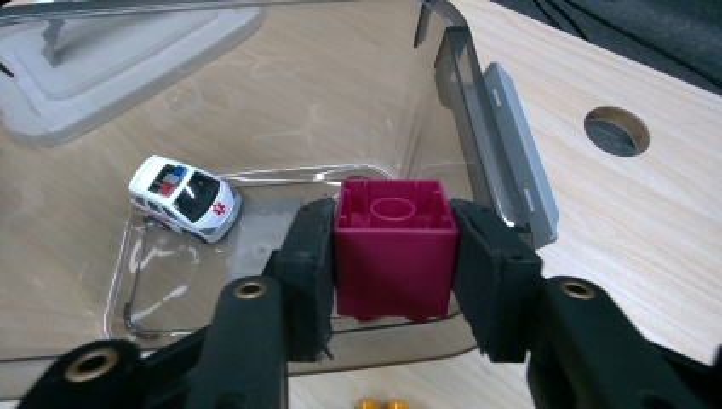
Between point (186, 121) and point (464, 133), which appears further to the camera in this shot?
point (186, 121)

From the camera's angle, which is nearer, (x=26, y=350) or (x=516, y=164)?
(x=516, y=164)

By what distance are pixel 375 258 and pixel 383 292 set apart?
10mm

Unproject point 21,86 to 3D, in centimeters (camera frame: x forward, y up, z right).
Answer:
(19.3, 6.2, -17.7)

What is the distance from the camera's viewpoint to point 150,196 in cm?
22.4

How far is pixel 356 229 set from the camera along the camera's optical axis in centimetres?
8.9

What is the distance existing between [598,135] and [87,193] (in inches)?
15.73

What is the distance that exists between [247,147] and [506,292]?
0.249m

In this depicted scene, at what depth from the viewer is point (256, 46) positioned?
0.193m

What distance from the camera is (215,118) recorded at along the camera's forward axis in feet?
0.816

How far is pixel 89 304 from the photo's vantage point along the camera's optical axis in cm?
23.7

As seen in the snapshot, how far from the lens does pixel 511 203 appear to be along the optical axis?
121mm

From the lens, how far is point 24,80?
0.191 meters

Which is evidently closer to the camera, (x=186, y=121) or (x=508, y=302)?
(x=508, y=302)

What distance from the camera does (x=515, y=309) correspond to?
0.235ft

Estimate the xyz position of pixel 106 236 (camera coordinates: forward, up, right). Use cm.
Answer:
(25.8, -2.2, -17.9)

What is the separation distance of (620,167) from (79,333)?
1.276ft

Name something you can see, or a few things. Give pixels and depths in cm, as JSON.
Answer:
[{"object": "small white toy car", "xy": [184, 200], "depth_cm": 22.8}, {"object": "dark red building block", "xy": [392, 247], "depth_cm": 8.9}]
